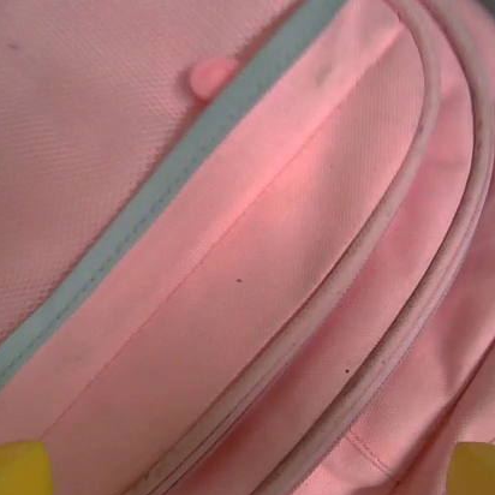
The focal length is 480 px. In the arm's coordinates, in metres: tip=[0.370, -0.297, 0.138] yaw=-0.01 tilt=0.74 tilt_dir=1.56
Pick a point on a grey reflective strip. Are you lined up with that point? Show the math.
Grey reflective strip: pixel (260, 66)
Where the gripper would land, going straight down: (248, 453)
Error right in the image ≈ 0.004 m
Error up in the image ≈ 0.106 m
Image right, in the arm's axes = (cos(yaw), sin(yaw)) = (cos(-0.01), sin(-0.01)) = (1.000, -0.010)
Image up, in the arm's axes = (-sin(yaw), cos(yaw)) = (0.010, 1.000)
Move = error right · image right + error up · image up = 0.004 · (1.000, -0.010) + 0.106 · (0.010, 1.000) = (0.005, 0.106) m
New position = tip + move = (0.370, -0.297) + (0.005, 0.106) = (0.375, -0.191) m
Length of the move = √(0.005² + 0.106²) = 0.106 m
Lined up (within 0.02 m)? 0.106 ≥ 0.02, so no
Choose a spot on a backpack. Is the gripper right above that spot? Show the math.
Backpack: pixel (230, 251)
Where the gripper would land, going straight down: (248, 453)
Error right in the image ≈ -0.006 m
Error up in the image ≈ 0.055 m
Image right, in the arm's axes = (cos(yaw), sin(yaw)) = (cos(-0.01), sin(-0.01)) = (1.000, -0.010)
Image up, in the arm's axes = (-sin(yaw), cos(yaw)) = (0.010, 1.000)
Move = error right · image right + error up · image up = -0.006 · (1.000, -0.010) + 0.055 · (0.010, 1.000) = (-0.005, 0.055) m
New position = tip + move = (0.370, -0.297) + (-0.005, 0.055) = (0.365, -0.242) m
Length of the move = √((-0.005)² + 0.055²) = 0.055 m
Lined up (within 0.02 m)? 0.055 ≥ 0.02, so no
